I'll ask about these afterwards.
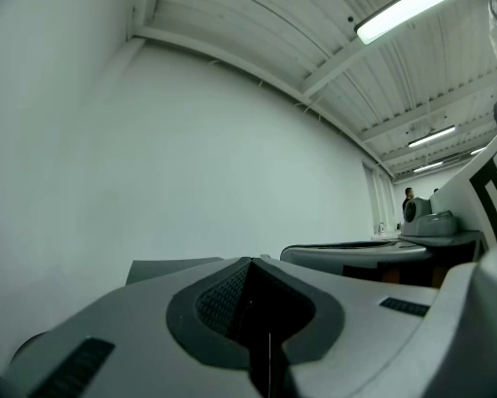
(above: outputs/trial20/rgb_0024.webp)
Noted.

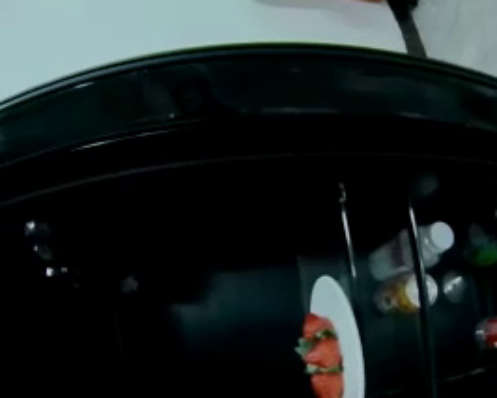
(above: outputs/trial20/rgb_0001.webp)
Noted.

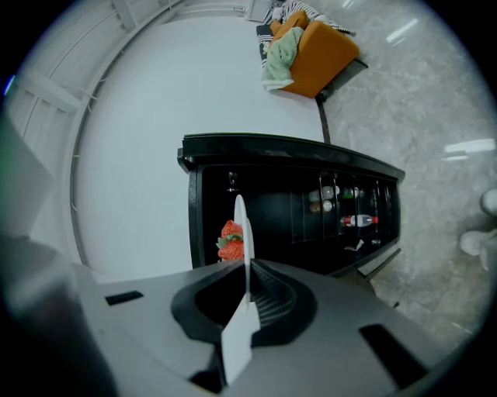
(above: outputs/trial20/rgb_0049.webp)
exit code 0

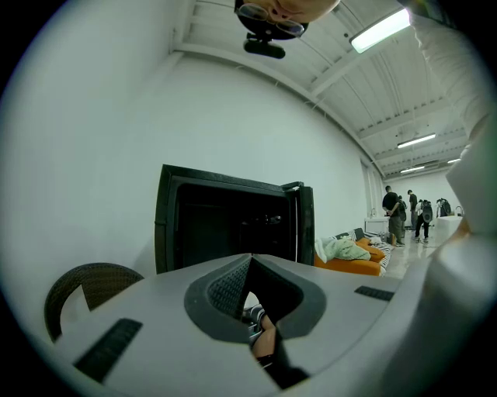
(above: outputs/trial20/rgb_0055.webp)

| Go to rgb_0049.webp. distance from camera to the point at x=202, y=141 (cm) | 21.7 |
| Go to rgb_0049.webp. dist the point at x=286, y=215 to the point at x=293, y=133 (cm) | 73.3 |
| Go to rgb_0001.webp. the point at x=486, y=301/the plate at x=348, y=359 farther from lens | point at x=486, y=301 |
